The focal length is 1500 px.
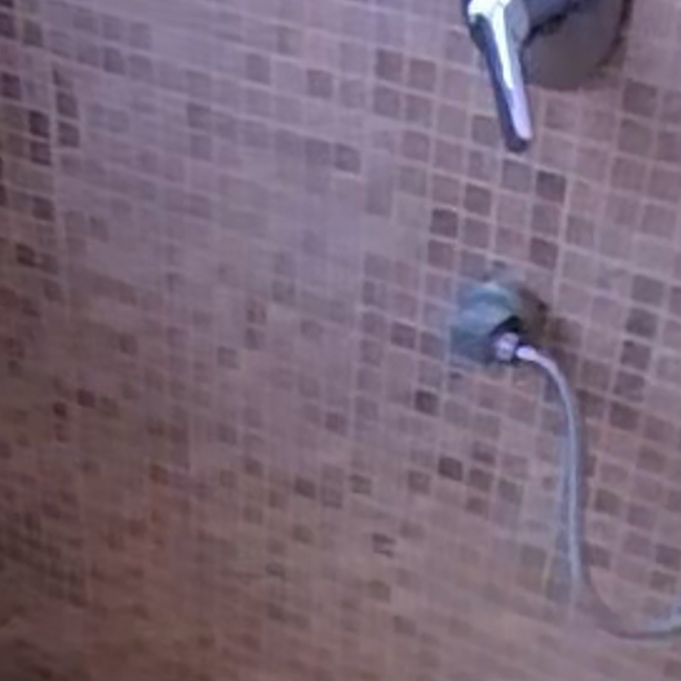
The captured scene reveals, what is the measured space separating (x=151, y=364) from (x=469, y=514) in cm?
31.4

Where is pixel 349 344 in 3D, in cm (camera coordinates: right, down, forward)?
(0.7, 0.3, 122.4)

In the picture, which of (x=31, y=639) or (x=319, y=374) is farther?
(x=31, y=639)

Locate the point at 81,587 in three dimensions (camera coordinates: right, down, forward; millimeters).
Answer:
(-265, 253, 1525)

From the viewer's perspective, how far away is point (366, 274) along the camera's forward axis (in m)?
1.17

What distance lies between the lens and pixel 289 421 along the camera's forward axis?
1297mm

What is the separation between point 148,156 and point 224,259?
10.3cm

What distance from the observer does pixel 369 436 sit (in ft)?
4.14

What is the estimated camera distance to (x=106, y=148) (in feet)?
4.02

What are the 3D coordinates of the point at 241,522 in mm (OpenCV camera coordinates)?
(-91, 167, 1373)

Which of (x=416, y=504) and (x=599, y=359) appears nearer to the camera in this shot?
(x=599, y=359)

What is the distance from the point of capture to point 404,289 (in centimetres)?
116.0

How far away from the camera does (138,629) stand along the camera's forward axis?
1.52m

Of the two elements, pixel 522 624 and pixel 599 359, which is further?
pixel 522 624

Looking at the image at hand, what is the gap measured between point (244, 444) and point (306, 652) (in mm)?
234

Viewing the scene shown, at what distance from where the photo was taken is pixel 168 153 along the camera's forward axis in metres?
1.20

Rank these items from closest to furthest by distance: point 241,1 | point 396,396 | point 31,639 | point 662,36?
point 662,36, point 241,1, point 396,396, point 31,639

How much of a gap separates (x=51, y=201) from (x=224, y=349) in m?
0.19

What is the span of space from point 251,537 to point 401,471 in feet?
0.61

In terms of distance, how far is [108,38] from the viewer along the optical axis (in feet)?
3.81

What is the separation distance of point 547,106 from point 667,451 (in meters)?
0.28

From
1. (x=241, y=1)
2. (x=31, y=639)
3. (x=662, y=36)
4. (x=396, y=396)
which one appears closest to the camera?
(x=662, y=36)

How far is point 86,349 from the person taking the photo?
1359mm
